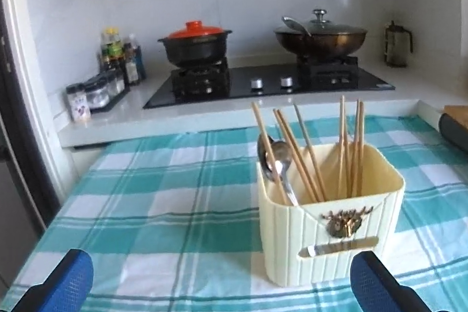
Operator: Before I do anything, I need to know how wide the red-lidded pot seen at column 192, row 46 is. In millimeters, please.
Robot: 198 millimetres
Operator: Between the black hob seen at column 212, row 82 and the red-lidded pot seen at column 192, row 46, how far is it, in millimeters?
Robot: 133 millimetres
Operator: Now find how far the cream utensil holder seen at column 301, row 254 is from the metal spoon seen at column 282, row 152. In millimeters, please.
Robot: 130 millimetres
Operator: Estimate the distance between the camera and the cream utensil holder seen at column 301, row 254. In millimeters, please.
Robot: 320 millimetres
